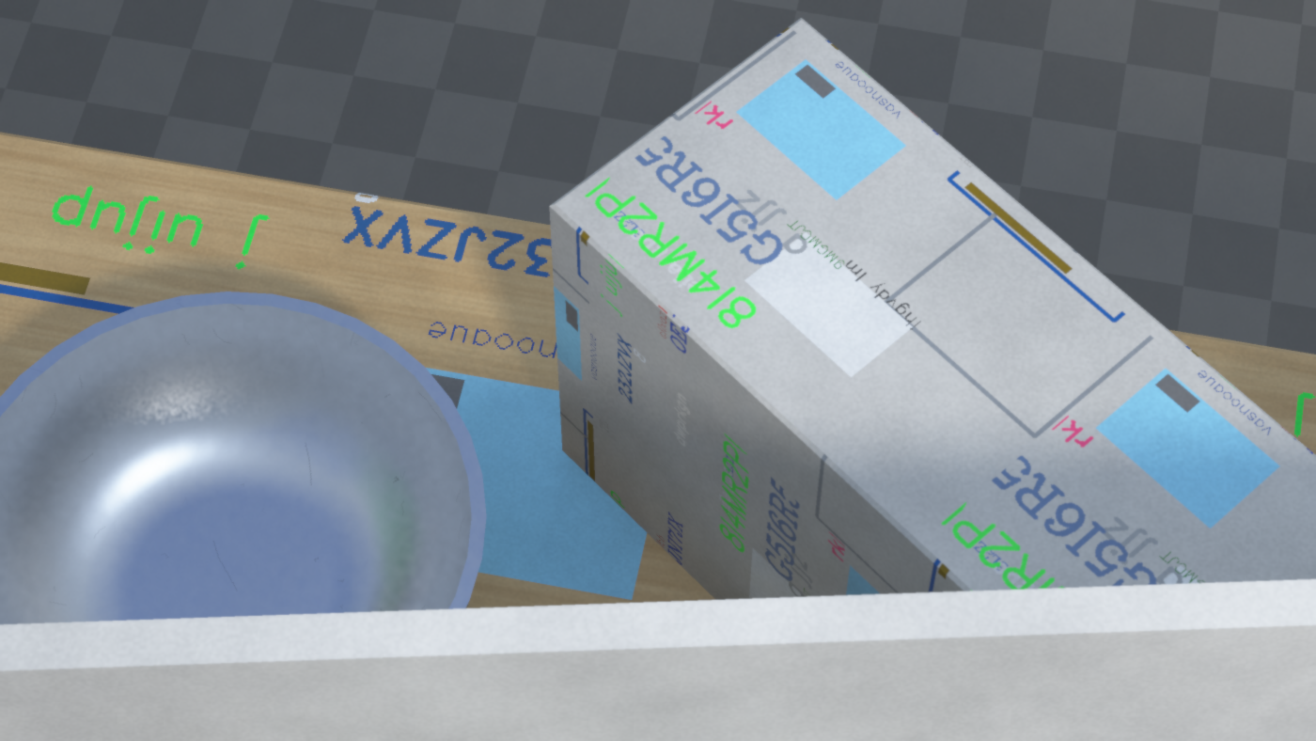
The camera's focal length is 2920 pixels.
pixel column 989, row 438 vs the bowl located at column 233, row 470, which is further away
the bowl located at column 233, row 470
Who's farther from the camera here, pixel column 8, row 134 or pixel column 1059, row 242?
pixel column 8, row 134
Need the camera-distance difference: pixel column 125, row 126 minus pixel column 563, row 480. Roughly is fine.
41 inches
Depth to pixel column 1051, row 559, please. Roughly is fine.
20 inches
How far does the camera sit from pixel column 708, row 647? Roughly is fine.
17 inches
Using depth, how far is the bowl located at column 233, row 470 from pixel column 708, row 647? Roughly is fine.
9 inches
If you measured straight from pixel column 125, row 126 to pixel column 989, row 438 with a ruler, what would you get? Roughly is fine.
48 inches
